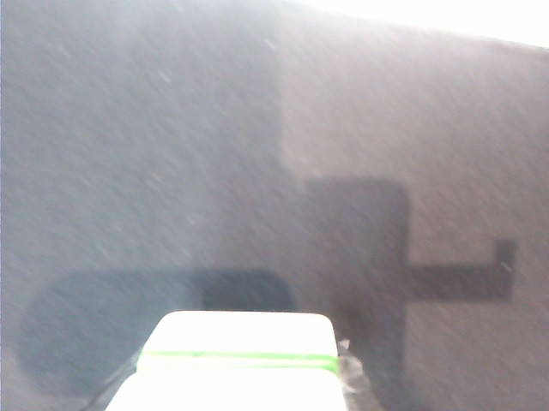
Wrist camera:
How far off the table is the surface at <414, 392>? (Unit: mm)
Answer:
0
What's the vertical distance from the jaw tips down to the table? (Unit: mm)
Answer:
22
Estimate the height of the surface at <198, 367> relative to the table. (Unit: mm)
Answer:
40
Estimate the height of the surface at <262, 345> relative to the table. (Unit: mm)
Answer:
35
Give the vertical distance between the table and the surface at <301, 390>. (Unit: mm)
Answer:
45
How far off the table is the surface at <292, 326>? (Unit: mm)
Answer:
28
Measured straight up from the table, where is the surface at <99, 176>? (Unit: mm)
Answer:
0
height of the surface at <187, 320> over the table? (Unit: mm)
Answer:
25
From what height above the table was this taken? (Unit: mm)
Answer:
110
